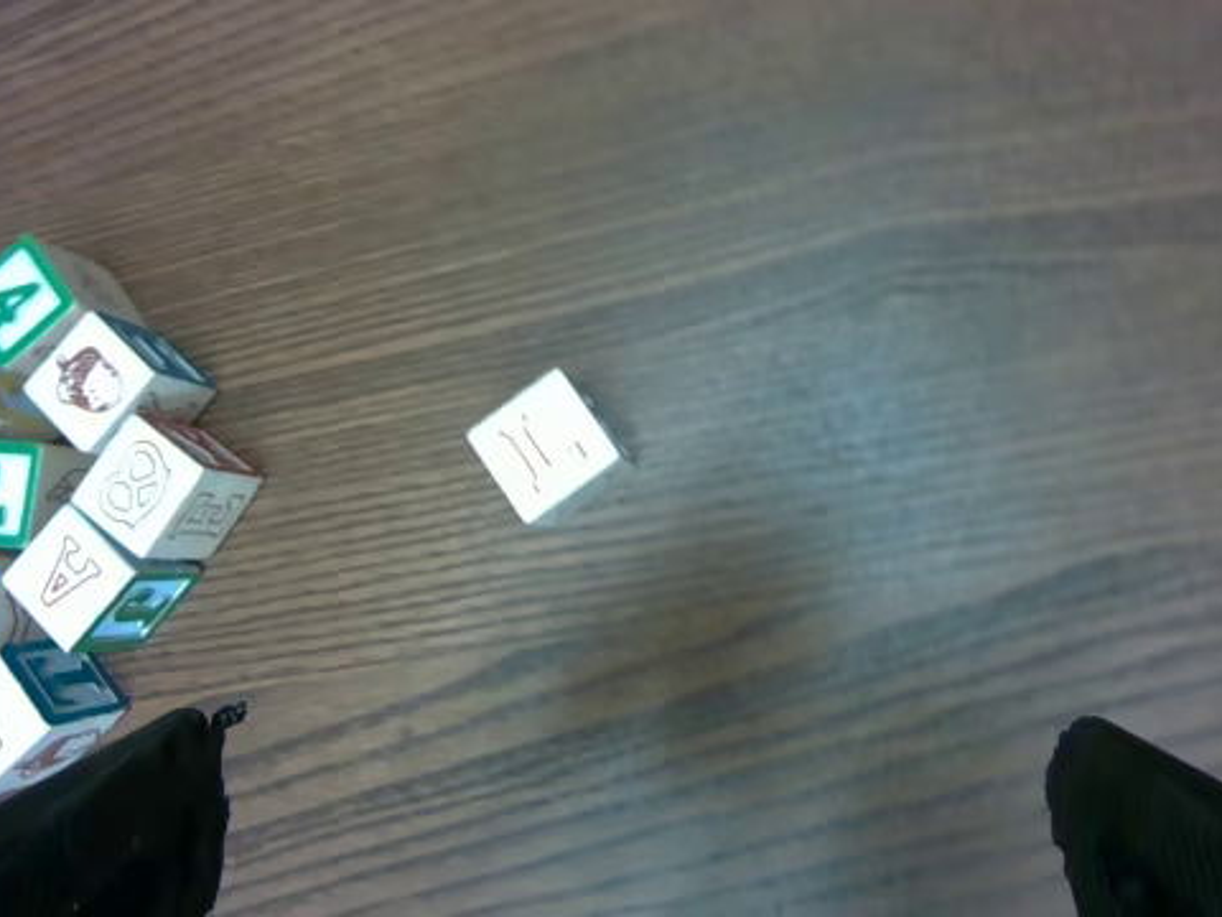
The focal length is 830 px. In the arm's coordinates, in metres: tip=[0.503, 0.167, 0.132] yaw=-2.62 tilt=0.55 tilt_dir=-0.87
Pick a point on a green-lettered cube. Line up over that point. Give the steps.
Green-lettered cube: at (11, 475)
Going straight down, the gripper lands at: (712, 637)
Gap right in the image: about -0.196 m
Gap up in the image: about 0.044 m
Image right, in the arm's axes = (cos(yaw), sin(yaw)) = (cos(-2.62), sin(-2.62)) = (-0.867, -0.498)
Image up, in the arm's axes = (-sin(yaw), cos(yaw)) = (0.498, -0.867)
Move = gap right * image right + gap up * image up = -0.196 * (-0.867, -0.498) + 0.044 * (0.498, -0.867) = (0.192, 0.059) m
Target = tip + move = (0.503, 0.167) + (0.192, 0.059) = (0.695, 0.226) m
Length of the move = sqrt(0.192^2 + 0.059^2) = 0.201 m
Lined up before moving (within 0.02 m)? 0.201 >= 0.02, so no
